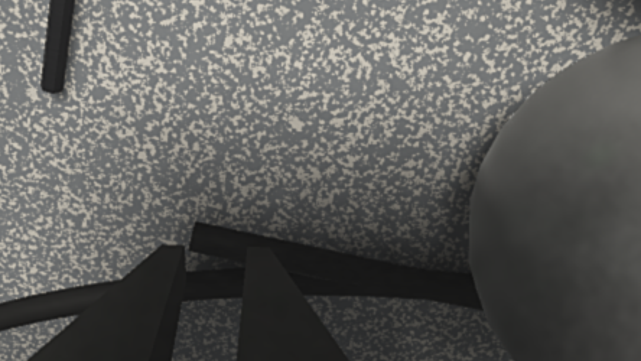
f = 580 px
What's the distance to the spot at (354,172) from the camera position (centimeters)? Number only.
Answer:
12.7
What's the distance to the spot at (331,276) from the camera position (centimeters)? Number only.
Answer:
13.2
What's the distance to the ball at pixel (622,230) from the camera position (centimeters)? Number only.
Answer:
7.1
